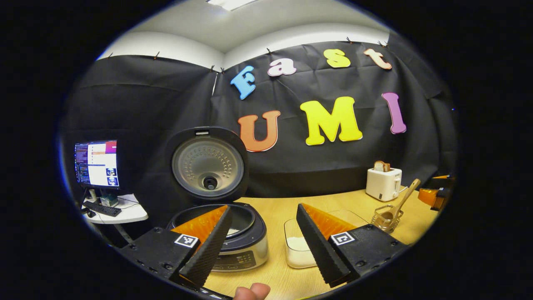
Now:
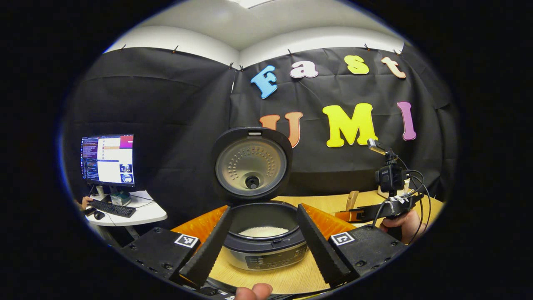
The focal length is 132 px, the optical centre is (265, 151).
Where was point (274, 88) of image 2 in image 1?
[252, 88]
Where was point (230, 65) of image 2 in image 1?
[212, 68]
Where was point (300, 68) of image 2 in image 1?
[278, 66]
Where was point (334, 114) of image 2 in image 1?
[312, 110]
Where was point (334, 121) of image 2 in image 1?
[313, 118]
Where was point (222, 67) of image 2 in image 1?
[203, 70]
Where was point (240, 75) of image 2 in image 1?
[220, 77]
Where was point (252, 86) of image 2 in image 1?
[231, 88]
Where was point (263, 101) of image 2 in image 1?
[242, 102]
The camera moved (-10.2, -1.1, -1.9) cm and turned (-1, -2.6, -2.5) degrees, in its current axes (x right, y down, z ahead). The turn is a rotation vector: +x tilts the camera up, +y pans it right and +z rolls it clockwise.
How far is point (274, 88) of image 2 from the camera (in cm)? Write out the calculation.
In image 1: (252, 88)
Lens distortion: too large to triangulate
Depth ≈ 90.0 cm
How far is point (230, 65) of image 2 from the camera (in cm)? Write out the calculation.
In image 1: (212, 68)
Lens distortion: too large to triangulate
Depth ≈ 102.0 cm
